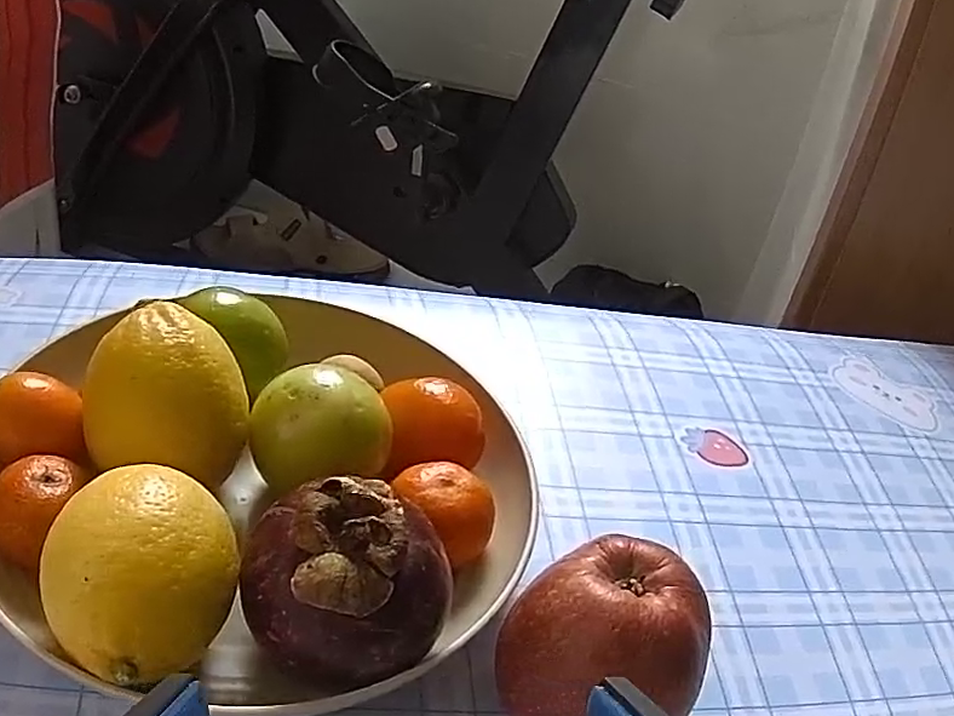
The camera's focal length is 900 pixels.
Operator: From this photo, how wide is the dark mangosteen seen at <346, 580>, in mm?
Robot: 56 mm
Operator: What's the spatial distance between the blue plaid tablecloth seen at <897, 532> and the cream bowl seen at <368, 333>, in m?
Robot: 0.241 m
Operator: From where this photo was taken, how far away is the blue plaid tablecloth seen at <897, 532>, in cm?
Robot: 34.5 cm
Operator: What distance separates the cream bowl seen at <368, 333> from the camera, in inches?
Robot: 14.0 in
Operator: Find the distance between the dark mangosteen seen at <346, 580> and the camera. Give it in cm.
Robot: 22.1 cm
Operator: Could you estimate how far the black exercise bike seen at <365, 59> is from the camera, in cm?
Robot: 80.7 cm
